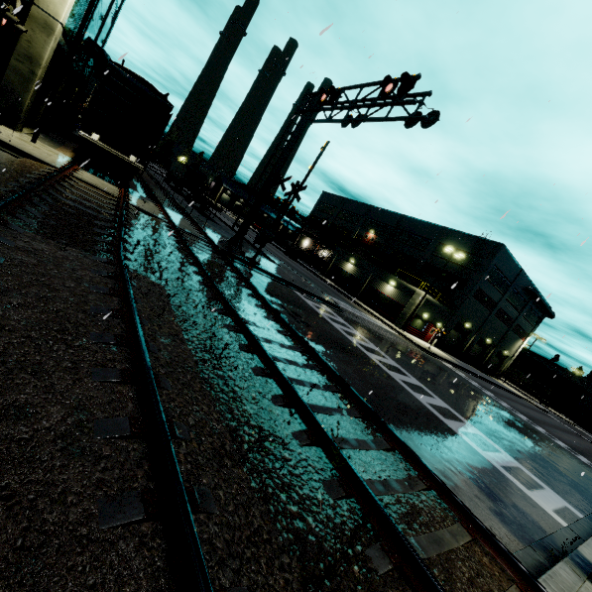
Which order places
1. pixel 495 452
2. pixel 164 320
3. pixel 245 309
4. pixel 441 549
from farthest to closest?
1. pixel 495 452
2. pixel 245 309
3. pixel 164 320
4. pixel 441 549

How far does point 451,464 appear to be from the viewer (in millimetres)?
7337

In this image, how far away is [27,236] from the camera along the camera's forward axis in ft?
18.8

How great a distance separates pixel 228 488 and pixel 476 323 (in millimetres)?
48013

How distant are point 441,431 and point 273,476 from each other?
7.52 m

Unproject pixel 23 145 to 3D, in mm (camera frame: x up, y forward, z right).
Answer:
(5838, 12348, -10562)

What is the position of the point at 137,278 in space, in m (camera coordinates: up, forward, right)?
(0.38, 6.79, -3.39)

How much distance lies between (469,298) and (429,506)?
4039 centimetres

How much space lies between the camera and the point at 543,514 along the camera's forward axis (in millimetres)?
7711

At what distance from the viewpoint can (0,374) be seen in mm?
2826

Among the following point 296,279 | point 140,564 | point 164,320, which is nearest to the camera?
point 140,564

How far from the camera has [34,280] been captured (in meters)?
4.55

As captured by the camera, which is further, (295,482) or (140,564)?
(295,482)

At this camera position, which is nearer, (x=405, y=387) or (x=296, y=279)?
(x=405, y=387)

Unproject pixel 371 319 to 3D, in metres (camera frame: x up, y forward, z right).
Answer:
(-2.23, 29.62, 7.05)

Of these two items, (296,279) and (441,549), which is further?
(296,279)

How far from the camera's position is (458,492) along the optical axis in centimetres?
619

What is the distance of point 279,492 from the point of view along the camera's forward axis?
344 cm

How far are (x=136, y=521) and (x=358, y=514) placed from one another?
252cm

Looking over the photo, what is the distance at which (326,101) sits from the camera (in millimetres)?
14541

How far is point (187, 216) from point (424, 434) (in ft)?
59.1

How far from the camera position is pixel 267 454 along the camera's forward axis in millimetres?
3872

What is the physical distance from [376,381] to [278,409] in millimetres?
6365
